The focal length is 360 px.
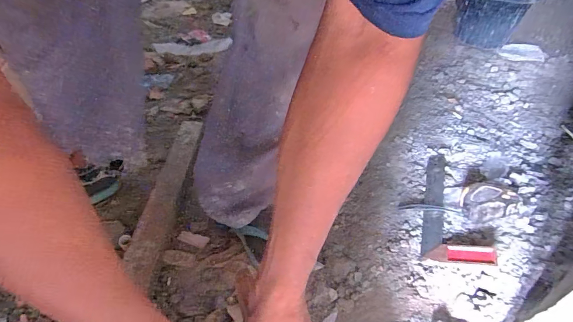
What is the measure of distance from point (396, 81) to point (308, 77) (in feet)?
0.24

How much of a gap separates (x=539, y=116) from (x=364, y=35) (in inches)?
39.74

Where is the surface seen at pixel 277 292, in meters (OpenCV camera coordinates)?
(-0.008, 0.114, 0.313)

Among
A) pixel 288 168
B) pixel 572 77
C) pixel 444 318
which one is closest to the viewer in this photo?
pixel 288 168

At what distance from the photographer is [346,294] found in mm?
620

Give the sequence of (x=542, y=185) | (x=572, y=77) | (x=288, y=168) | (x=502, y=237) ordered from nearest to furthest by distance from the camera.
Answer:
(x=288, y=168) < (x=502, y=237) < (x=542, y=185) < (x=572, y=77)

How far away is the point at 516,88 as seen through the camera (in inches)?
46.86

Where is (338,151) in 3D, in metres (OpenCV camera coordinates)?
(0.041, -0.008, 0.283)

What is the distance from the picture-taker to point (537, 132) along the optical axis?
96.9 cm

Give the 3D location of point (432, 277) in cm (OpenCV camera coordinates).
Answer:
(25.6, 20.4, 63.0)

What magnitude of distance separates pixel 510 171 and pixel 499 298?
0.32m

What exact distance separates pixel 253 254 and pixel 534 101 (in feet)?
3.32

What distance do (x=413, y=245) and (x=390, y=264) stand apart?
66mm

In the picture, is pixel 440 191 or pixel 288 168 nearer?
pixel 288 168

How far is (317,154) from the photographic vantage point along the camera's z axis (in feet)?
0.96

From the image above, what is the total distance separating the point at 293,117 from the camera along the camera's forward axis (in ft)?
1.02

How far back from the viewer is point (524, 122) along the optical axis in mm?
1009

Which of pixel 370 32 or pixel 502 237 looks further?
pixel 502 237

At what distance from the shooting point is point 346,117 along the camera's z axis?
0.28 m

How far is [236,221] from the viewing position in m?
0.66

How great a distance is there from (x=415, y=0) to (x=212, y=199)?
514mm

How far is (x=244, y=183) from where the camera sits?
0.62m

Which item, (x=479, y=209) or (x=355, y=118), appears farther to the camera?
(x=479, y=209)
